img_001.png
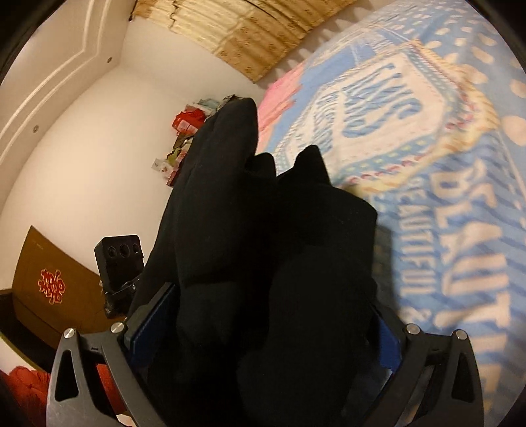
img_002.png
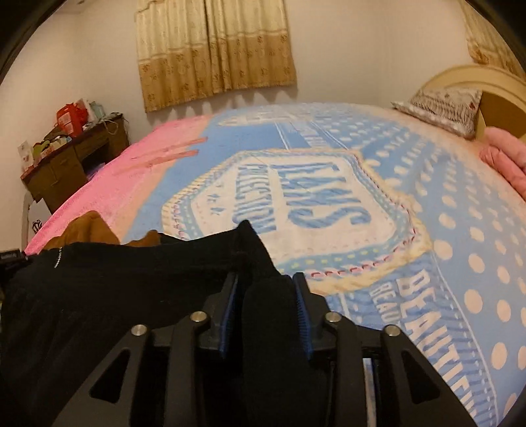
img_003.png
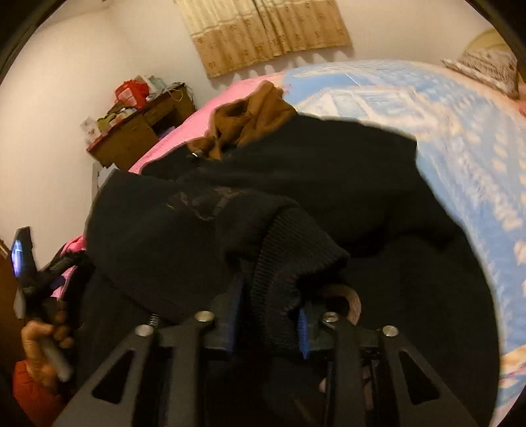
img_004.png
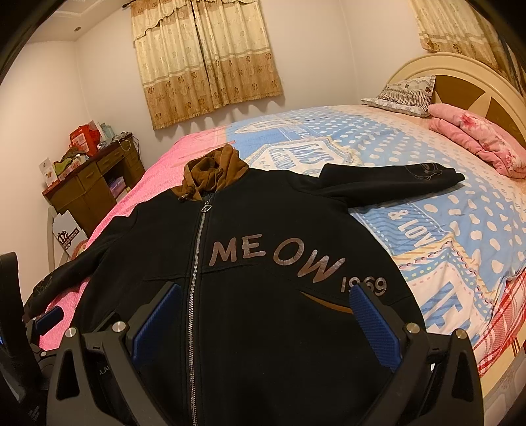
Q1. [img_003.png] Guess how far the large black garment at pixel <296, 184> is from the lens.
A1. about 6.5 in

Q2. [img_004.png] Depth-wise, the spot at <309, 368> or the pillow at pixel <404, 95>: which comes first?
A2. the spot at <309, 368>

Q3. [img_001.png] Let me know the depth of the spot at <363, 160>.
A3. about 5.6 in

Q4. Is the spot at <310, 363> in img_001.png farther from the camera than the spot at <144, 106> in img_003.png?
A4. no

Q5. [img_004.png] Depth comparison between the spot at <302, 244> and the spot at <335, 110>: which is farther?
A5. the spot at <335, 110>

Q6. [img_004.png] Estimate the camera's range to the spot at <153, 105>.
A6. about 65.2 in

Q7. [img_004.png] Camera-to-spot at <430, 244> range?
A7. about 9.0 in

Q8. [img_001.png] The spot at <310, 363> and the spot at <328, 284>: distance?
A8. about 1.3 in

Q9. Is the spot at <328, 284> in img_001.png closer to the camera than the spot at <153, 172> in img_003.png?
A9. yes

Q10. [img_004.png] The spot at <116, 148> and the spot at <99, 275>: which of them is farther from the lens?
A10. the spot at <116, 148>

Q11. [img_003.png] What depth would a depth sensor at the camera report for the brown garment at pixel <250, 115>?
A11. about 10.7 in

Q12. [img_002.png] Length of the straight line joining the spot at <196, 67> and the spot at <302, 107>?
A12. about 48.6 in

